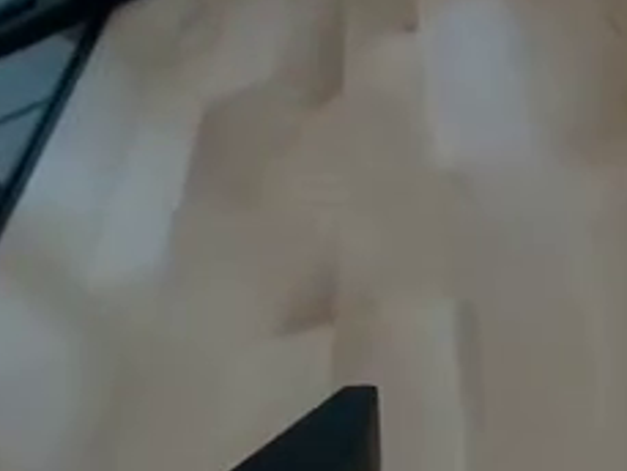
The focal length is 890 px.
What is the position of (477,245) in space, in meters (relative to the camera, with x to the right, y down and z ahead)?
(0.060, 0.003, 0.317)

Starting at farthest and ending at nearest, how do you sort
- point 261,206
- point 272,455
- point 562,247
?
point 261,206, point 562,247, point 272,455

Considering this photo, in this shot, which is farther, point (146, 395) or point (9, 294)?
point (9, 294)

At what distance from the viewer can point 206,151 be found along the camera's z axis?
47.2cm

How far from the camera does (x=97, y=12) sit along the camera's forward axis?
0.74m

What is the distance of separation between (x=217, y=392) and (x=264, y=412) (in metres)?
0.03

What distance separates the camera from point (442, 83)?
414mm

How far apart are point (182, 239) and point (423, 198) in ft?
0.40

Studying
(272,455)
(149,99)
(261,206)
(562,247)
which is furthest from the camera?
(149,99)

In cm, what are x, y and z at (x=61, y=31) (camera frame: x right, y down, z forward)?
(-19.7, -16.2, 74.3)

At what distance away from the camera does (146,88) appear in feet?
1.88

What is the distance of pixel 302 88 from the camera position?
1.562 feet

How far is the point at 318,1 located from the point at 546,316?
1.101 ft

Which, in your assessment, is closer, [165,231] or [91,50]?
[165,231]

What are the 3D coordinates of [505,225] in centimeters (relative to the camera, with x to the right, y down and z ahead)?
(7.1, -0.4, 31.8)

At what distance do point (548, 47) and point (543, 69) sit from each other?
0.02 metres

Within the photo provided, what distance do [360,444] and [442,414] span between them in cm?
18.6

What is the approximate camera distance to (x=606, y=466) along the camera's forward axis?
0.23 m

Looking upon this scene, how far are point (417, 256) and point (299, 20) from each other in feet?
0.86

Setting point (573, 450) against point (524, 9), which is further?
point (524, 9)

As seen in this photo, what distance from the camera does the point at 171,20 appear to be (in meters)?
0.65

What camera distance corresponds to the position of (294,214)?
389 millimetres

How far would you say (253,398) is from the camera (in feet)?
1.03
